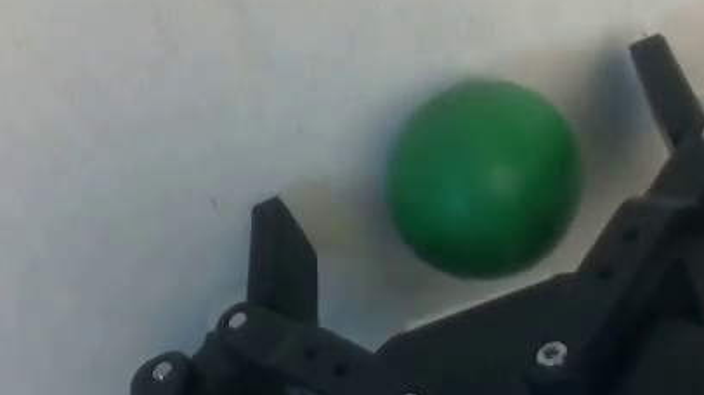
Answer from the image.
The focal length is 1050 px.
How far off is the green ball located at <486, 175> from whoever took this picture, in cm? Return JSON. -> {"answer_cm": 21.3}
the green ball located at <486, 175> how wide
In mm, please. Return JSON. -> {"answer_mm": 42}
